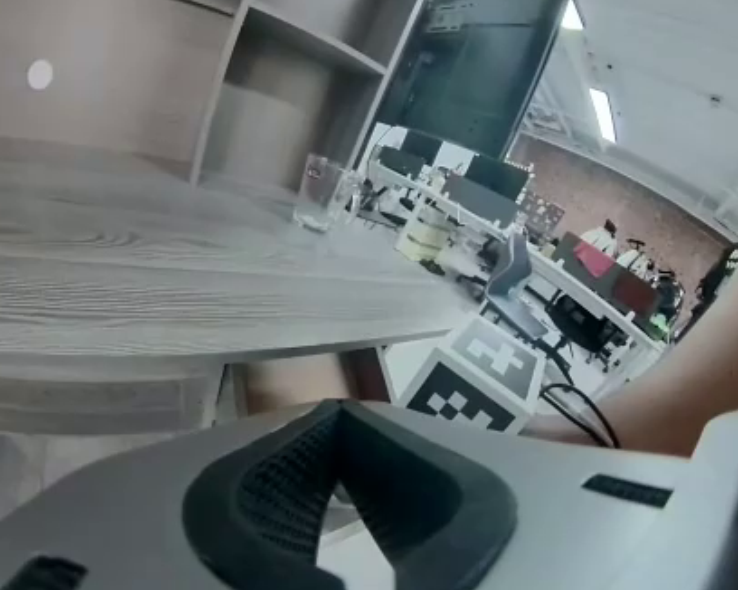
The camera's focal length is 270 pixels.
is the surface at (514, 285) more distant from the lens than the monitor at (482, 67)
yes

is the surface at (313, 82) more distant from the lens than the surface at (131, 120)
yes

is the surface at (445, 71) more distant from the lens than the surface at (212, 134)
yes

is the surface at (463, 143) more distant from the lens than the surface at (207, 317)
yes

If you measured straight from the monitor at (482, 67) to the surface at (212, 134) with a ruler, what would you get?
about 0.851 metres

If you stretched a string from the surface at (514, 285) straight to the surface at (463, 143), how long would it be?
about 1.266 metres

